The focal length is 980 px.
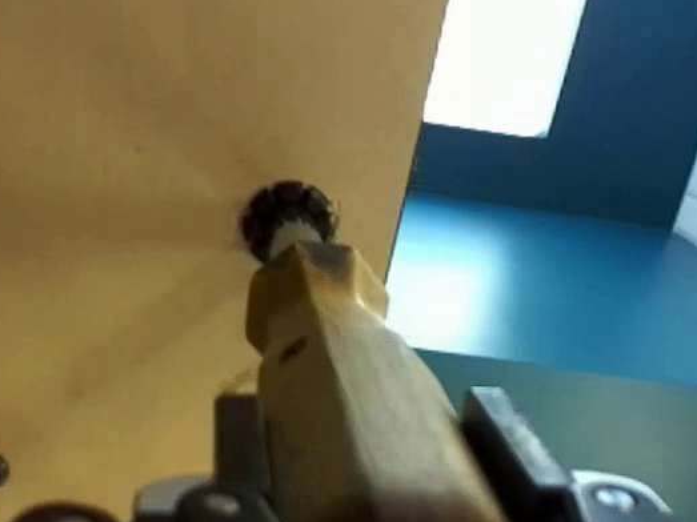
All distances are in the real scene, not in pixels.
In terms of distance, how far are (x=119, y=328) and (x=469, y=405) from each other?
0.163m

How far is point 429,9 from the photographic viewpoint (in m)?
0.294

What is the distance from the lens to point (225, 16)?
285 millimetres

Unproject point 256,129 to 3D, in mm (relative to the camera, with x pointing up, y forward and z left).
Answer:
(39, 296, 28)

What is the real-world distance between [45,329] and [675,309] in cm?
242.1

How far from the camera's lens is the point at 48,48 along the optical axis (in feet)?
0.917

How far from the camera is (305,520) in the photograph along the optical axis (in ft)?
0.412

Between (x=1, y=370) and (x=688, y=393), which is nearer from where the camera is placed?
(x=1, y=370)

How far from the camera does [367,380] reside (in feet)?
0.528

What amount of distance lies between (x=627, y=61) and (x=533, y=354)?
178.9cm

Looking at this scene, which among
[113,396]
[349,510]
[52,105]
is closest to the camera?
[349,510]

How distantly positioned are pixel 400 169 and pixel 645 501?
182 mm

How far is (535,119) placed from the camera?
3.576 metres

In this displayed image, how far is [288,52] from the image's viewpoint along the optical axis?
0.955 ft

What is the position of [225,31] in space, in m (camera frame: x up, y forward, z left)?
(0.066, 0.287, 0.036)

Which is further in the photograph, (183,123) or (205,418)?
(205,418)

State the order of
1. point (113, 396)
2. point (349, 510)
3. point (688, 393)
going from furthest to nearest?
point (688, 393) > point (113, 396) > point (349, 510)

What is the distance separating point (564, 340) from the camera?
2183mm

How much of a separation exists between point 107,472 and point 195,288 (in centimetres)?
7.3

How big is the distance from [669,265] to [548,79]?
0.847 m

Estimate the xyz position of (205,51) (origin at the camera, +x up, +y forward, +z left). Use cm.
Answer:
(6.1, 28.7, 4.2)

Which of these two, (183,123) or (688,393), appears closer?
(183,123)

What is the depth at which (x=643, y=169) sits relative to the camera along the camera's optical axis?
3634 millimetres
